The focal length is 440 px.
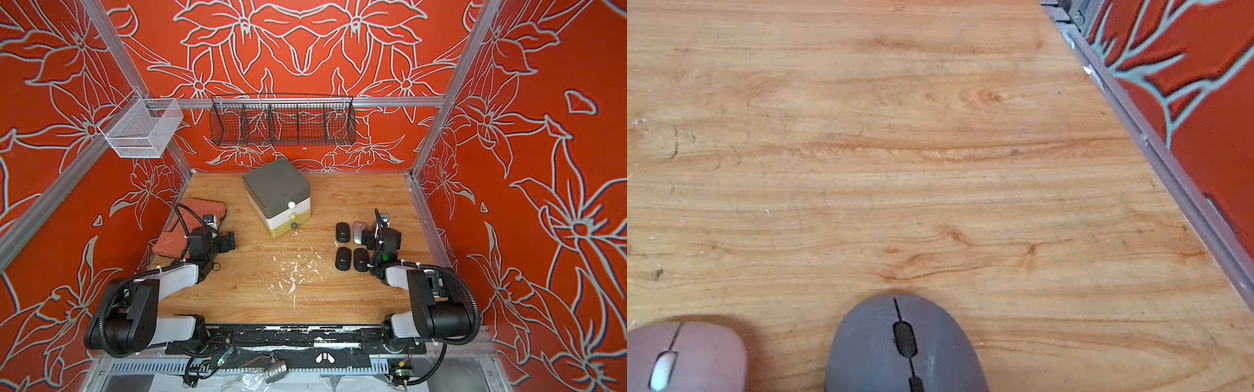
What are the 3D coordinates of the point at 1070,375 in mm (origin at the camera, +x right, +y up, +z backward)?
(54, -72, -191)

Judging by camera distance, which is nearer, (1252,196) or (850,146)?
(850,146)

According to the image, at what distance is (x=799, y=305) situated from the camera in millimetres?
183

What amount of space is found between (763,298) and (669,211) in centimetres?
6.9

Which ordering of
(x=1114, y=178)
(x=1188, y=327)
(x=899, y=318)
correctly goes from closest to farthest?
(x=899, y=318), (x=1188, y=327), (x=1114, y=178)

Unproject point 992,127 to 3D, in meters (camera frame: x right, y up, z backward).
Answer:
(0.031, 0.041, -0.302)

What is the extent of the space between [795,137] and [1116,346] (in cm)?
19.7

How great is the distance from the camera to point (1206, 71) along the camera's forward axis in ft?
1.12

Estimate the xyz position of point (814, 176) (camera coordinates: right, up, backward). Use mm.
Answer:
(-71, 10, -238)

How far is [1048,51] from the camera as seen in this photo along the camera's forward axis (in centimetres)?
39.1

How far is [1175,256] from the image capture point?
256 millimetres

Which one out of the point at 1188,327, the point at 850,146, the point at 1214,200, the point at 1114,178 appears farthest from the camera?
the point at 1214,200

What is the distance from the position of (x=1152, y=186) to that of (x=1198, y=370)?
11.8 cm

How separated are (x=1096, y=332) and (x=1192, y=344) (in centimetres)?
4.6

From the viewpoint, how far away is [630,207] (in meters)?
0.20

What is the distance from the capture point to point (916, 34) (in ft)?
1.22

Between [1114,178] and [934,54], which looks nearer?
[1114,178]

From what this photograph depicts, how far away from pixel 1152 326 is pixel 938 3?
12.23 inches

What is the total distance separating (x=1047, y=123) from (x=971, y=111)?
53 mm

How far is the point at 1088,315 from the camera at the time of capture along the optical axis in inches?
8.45

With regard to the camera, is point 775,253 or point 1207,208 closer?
point 775,253

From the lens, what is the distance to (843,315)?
0.18 meters

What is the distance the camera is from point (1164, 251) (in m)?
0.26
